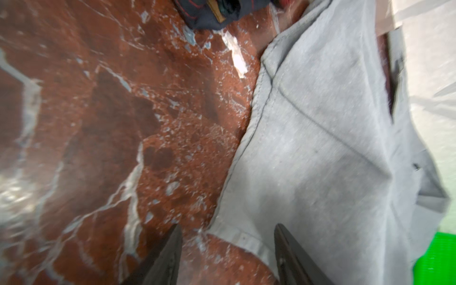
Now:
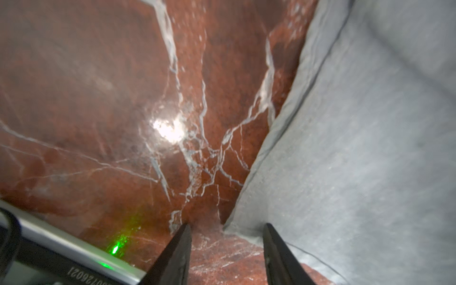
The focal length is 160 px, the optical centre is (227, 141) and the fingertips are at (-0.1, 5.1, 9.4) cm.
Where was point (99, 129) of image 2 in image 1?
out of view
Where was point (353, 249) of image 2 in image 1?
out of view
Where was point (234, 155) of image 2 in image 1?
[76, 247]
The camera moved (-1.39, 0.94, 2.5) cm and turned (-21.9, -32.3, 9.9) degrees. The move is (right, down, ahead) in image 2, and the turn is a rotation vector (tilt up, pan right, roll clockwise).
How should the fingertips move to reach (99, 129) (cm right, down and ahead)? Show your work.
Match in image 1: out of view, so can't triangulate
Estimated depth ~ 7.8 cm
Right of the camera = (x - centre x) * depth / focal length = (99 - 227) * 7.8 / 160 = -6.2 cm
Down from the camera = (y - centre y) * depth / focal length = (129 - 141) * 7.8 / 160 = -0.6 cm
Offset = (right, down, depth) - fingertips = (-6.2, -0.6, 7.8) - (-0.1, 5.1, 9.4) = (-6.1, -5.7, -1.6) cm
Is that point where the fingertips would close? no
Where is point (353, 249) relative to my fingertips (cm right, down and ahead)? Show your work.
Match in image 1: out of view, so can't triangulate
Estimated depth ~ 10.6 cm
Right of the camera ~ 8.4 cm
Down from the camera ~ 6.7 cm
Offset = (right, down, depth) - fingertips = (8.4, 6.7, 10.6) - (-0.1, 5.1, 9.4) = (8.5, 1.6, 1.2) cm
Is that point where the fingertips would close? no
